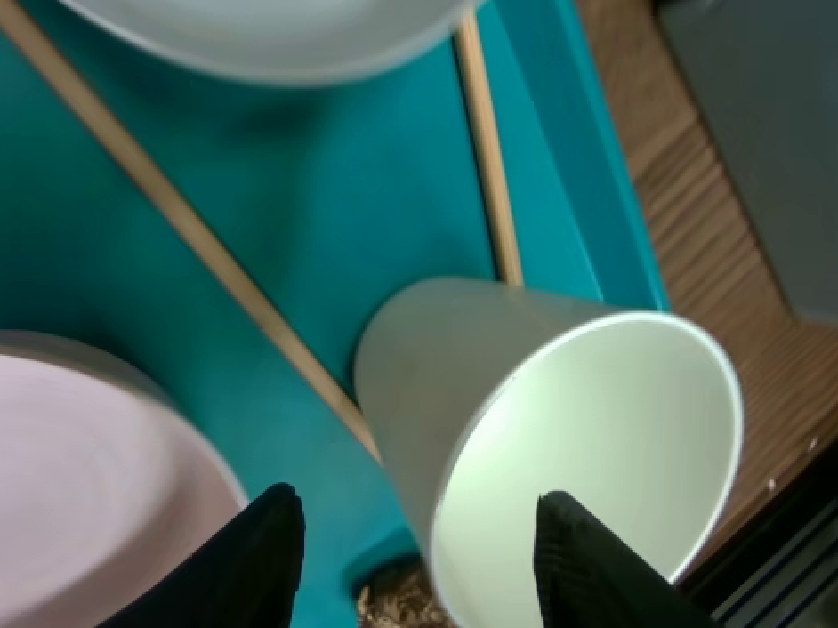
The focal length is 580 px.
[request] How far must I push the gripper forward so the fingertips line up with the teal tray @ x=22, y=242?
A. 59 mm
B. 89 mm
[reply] A.
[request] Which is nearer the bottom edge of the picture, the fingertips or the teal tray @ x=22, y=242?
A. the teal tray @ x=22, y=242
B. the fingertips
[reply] B.
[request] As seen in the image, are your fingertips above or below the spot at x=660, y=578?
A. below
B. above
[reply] B.
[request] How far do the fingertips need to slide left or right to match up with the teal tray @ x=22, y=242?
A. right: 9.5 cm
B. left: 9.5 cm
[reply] B.
